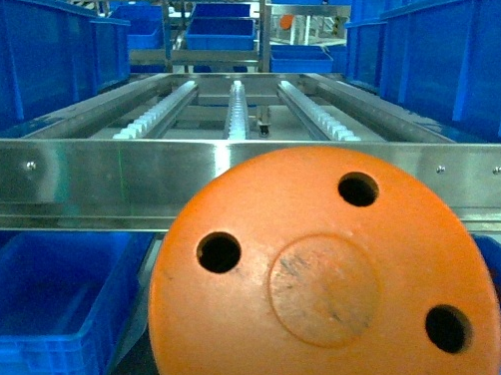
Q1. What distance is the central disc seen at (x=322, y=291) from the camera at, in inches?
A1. 2.8 in

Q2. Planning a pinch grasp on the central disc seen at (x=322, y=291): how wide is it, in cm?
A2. 1.9 cm

